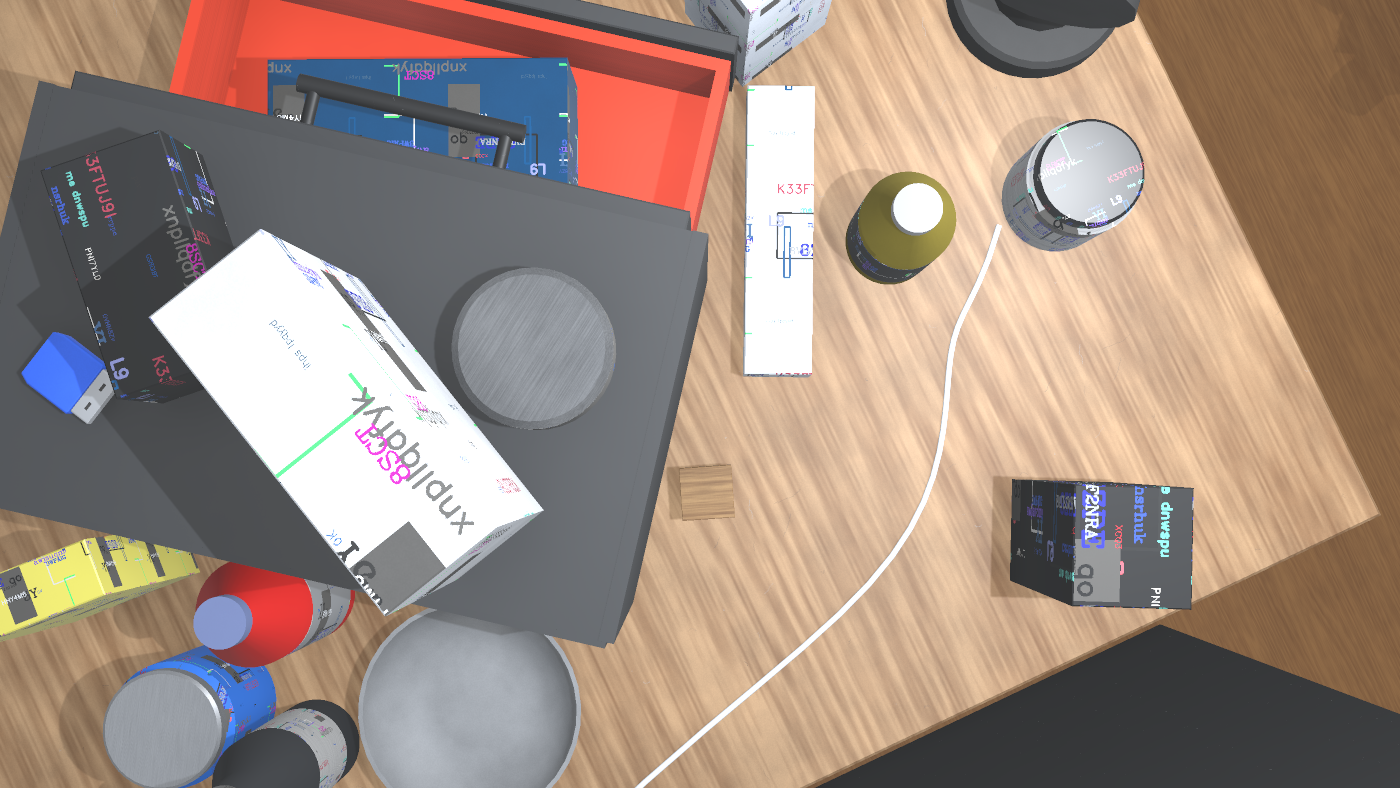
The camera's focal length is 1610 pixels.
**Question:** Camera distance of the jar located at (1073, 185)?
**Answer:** 101.1 cm

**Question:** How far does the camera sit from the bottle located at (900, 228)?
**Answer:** 97.6 cm

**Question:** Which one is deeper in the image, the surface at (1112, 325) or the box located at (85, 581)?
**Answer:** The surface at (1112, 325)

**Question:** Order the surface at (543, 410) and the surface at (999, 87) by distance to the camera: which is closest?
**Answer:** The surface at (543, 410)

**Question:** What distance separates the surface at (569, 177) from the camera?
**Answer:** 104.0 cm

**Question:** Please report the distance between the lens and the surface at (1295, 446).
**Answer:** 111.6 cm

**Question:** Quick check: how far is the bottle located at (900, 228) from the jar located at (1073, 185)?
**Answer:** 12.3 cm

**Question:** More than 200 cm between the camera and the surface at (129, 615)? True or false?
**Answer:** False

